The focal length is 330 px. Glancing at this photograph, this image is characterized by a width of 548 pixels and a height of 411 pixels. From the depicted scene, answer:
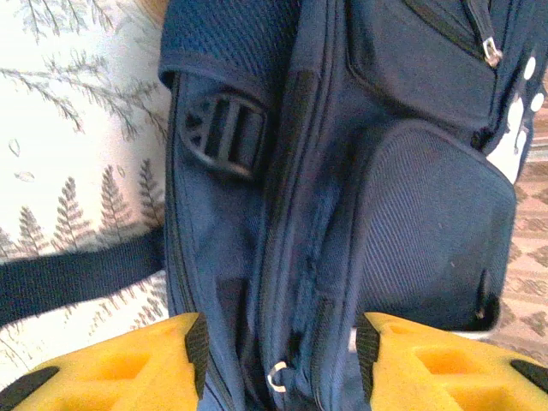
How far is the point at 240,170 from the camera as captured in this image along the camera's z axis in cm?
13.4

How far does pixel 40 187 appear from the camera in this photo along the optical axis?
0.14 metres

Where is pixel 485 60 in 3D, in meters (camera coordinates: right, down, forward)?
(0.131, -0.091, 0.207)

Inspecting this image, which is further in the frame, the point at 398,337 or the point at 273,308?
the point at 273,308

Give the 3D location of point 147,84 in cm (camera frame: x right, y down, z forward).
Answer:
(-6.7, -6.3, 17.3)

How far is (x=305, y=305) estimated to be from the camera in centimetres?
14.1

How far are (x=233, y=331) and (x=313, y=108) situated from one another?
100 millimetres

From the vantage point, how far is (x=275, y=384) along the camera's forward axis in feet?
0.48

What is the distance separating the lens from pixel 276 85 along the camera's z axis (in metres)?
0.14

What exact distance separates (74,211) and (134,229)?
0.03m

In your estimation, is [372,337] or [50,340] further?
[50,340]

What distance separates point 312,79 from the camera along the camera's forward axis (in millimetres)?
131

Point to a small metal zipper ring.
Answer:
(276, 377)

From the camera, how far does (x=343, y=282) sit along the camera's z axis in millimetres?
132

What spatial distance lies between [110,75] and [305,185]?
109 mm

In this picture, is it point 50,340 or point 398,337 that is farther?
point 50,340

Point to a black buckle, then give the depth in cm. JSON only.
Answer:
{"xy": [222, 133], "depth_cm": 12.9}

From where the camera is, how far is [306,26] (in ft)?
0.43

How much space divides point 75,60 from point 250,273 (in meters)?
0.12
